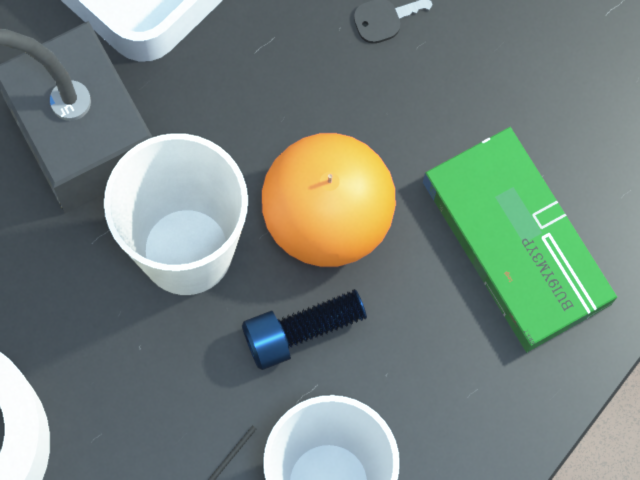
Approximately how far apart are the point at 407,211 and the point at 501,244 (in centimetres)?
6.4

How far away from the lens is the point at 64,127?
1022 mm

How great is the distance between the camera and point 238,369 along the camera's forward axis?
1.039 m

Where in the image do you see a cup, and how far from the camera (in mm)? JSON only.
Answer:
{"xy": [177, 210], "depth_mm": 1060}

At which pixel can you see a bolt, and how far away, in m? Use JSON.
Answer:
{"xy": [298, 327], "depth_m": 1.024}

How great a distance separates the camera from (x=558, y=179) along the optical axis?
3.528 ft

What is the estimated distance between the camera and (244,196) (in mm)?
962

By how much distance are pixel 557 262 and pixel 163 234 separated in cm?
23.8

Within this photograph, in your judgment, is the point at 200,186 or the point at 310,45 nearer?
the point at 200,186

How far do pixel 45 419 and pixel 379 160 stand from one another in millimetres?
247

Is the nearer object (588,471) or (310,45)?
(310,45)

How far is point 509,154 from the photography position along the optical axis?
105.7 centimetres

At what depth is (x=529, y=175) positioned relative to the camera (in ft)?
3.455

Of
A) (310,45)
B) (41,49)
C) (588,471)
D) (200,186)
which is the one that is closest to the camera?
(41,49)

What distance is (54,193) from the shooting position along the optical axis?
1057 mm

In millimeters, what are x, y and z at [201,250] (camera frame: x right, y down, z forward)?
(-72, 6, 1055)

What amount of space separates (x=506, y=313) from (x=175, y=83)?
0.824 feet

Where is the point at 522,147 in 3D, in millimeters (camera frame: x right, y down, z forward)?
(123, -56, 1058)

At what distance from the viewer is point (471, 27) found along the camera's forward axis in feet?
3.616
